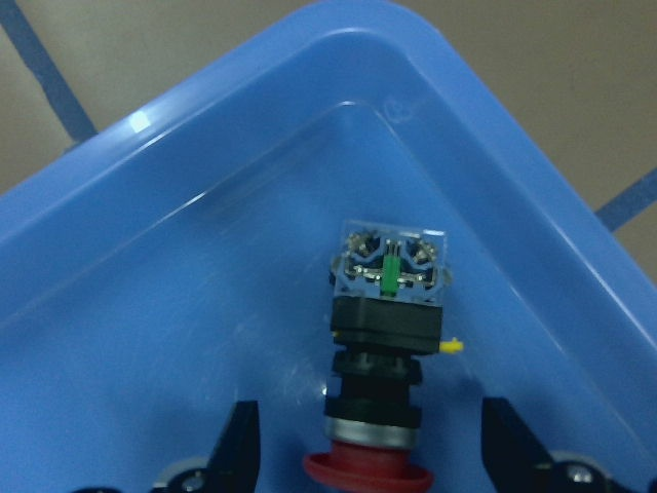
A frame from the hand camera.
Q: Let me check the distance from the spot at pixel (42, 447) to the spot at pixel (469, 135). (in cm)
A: 18 centimetres
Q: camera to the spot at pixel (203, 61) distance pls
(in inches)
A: 7 inches
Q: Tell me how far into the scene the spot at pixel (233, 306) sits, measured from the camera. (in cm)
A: 17 centimetres
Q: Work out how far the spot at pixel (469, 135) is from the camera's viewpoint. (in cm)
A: 16 centimetres
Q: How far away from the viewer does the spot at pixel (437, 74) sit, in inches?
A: 6 inches
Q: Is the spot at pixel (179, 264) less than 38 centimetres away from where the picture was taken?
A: yes
